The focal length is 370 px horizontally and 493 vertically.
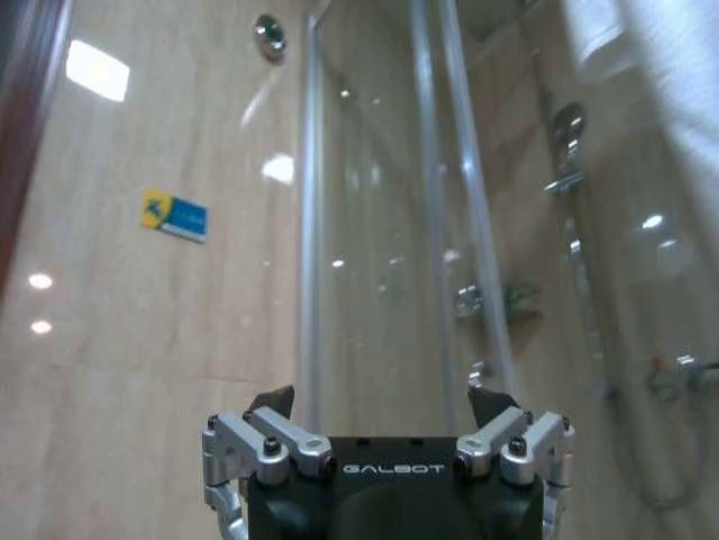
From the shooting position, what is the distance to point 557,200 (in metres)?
1.328

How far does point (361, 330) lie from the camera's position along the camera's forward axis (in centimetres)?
73.8

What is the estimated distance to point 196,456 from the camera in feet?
2.206

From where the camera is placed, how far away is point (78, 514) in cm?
54.5

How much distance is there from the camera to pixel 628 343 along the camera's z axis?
1114mm

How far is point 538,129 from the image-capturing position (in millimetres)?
1423

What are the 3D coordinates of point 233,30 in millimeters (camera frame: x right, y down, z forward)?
(-335, -474, 947)

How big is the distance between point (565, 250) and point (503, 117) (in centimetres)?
52.6

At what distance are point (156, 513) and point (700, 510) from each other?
1.270 m

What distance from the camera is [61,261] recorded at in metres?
0.604

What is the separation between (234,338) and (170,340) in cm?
12.3

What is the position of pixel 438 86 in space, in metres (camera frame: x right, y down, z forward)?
(0.141, -0.261, 0.673)

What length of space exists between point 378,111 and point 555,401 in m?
0.941

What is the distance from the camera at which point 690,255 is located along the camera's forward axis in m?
1.039

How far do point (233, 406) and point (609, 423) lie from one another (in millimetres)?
1088

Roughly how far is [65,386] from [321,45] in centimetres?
89.3

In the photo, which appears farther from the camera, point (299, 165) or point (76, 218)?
point (299, 165)

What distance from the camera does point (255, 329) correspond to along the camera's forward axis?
0.800 metres

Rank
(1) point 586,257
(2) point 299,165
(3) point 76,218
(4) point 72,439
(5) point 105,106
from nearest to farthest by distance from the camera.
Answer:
(4) point 72,439, (3) point 76,218, (5) point 105,106, (2) point 299,165, (1) point 586,257

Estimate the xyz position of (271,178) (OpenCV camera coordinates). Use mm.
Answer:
(-229, -182, 921)

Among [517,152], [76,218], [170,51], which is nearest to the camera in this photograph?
[76,218]

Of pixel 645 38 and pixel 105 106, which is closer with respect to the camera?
pixel 645 38

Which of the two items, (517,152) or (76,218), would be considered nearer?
(76,218)
